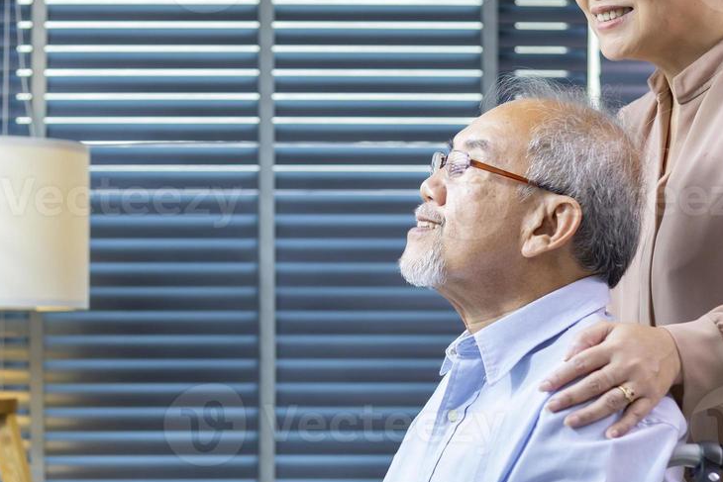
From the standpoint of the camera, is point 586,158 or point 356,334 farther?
point 356,334

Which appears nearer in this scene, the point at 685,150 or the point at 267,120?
the point at 685,150

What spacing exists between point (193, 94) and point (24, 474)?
3.62 feet

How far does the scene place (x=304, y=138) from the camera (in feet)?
10.4

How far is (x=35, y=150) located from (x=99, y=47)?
0.72 metres

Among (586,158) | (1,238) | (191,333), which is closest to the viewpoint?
(586,158)

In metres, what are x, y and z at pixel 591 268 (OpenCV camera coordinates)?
(0.33, 0.04, 1.75)

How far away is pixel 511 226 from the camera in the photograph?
174cm

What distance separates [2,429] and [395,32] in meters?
1.45

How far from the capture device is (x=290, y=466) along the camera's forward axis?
3.12 metres

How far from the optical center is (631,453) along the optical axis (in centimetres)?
150

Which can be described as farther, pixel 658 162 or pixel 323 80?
pixel 323 80

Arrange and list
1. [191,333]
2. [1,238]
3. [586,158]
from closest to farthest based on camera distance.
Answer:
[586,158], [1,238], [191,333]

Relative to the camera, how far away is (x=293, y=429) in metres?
3.14

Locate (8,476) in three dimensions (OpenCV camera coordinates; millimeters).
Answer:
(-790, 528, 2632)

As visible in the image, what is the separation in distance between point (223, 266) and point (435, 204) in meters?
1.42

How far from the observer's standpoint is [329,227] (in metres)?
3.18

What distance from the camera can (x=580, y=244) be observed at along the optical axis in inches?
68.5

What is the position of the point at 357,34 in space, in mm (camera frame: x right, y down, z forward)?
(-13, -553, 3194)

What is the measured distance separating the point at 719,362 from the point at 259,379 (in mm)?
1751

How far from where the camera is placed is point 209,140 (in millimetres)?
3144

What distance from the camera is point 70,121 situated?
10.1 feet

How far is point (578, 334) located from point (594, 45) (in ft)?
6.13
